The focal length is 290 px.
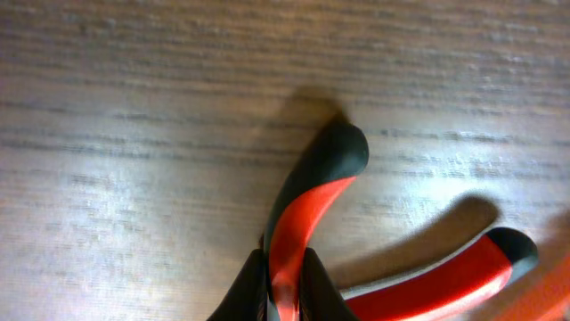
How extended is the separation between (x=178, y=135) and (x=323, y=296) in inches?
2.07

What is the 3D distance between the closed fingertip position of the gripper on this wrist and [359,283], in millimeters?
32

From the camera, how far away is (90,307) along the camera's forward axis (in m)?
0.11

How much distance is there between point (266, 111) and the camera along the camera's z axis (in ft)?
0.24

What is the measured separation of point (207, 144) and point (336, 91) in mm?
36

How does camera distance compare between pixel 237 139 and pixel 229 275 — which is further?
pixel 229 275

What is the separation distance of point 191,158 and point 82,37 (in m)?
0.04

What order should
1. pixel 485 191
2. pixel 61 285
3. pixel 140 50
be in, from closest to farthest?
pixel 140 50 → pixel 485 191 → pixel 61 285

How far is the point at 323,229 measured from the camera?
9.3 cm

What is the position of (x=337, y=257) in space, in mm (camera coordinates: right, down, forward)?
(18, 33, 100)

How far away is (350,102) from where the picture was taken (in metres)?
0.07

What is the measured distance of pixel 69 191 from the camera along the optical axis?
85 mm

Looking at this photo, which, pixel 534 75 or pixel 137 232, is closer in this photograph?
pixel 534 75

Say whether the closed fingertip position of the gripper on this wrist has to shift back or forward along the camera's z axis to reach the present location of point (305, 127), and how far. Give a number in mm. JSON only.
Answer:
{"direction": "back", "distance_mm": 21}

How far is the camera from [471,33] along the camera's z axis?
63 millimetres

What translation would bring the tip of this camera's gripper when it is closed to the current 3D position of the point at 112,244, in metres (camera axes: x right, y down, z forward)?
(-0.057, -0.006, 0.001)

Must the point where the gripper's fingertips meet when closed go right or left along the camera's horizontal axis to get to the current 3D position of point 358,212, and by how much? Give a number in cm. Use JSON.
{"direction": "right", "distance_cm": 2.3}

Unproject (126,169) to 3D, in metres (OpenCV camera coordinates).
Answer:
(-0.045, 0.002, 0.081)

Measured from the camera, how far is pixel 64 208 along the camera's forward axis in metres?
0.09

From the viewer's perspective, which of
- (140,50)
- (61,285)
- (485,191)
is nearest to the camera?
(140,50)

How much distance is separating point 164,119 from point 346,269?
7.8 centimetres

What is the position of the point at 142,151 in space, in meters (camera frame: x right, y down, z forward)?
(-0.039, -0.003, 0.078)

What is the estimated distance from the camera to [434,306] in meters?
0.09

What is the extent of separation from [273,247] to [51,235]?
0.07 m

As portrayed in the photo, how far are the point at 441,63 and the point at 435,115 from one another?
0.042ft

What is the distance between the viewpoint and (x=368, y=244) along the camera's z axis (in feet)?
0.32

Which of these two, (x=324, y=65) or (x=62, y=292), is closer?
(x=324, y=65)
